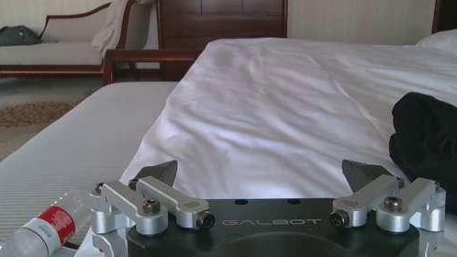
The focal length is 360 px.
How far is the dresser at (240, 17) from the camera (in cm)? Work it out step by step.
Physical size ≈ 113.4 cm
Opposite edges: (158, 19), (287, 17)
Apparent size = √((287 - 158)² + (19 - 17)²) = 129 px
Distance from the camera = focal length × physical size / apparent size = 360 × 113.4 / 129 = 316.5 cm
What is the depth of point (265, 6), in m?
3.178
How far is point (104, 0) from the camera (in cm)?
359.4
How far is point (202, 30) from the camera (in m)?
3.223
